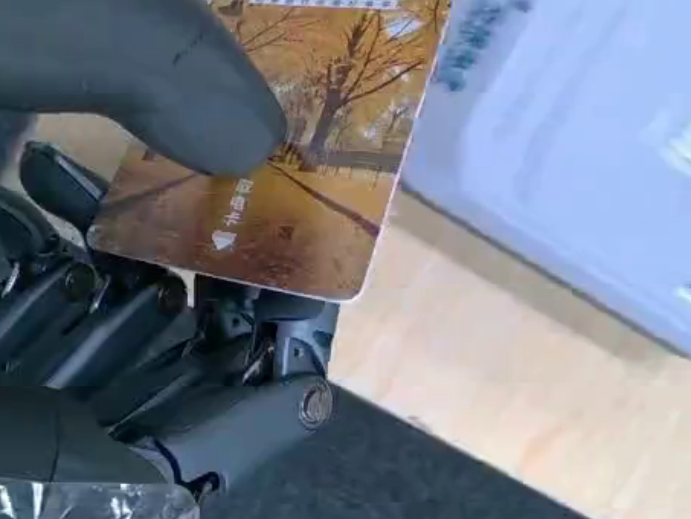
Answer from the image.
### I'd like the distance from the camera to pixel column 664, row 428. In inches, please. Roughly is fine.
9in.

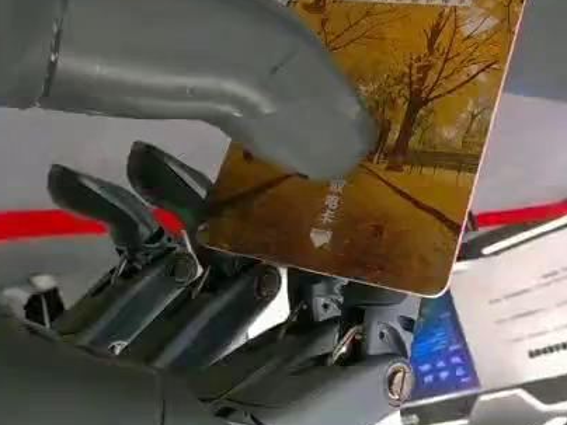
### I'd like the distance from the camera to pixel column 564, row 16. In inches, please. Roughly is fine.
99in.

